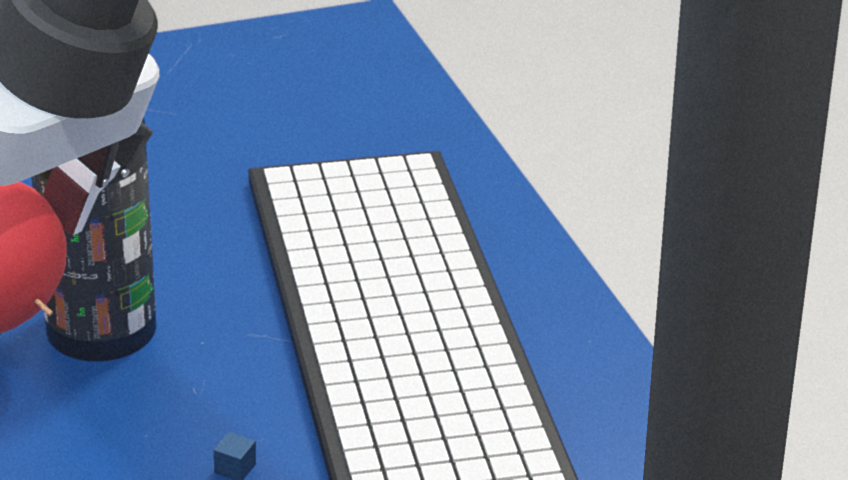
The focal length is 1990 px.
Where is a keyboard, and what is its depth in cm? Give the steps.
Position in the image: (401, 325)
Edges: (296, 355), (502, 300)
Size in pixels = sqrt((502 - 296)^2 + (355 - 300)^2) = 213 px
Physical size ≈ 13.3 cm
Distance from the camera = focal length * physical size / size in pixels = 1990 * 13.3 / 213 = 124.3 cm
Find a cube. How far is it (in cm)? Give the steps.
Position in the image: (234, 456)
Edges: (213, 450), (255, 463)
Size in pixels = sqrt((255 - 213)^2 + (463 - 450)^2) = 44 px
Physical size ≈ 2.5 cm
Distance from the camera = focal length * physical size / size in pixels = 1990 * 2.5 / 44 = 113.1 cm
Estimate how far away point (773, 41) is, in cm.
53.5
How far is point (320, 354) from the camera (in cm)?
114.6
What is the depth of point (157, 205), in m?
1.30
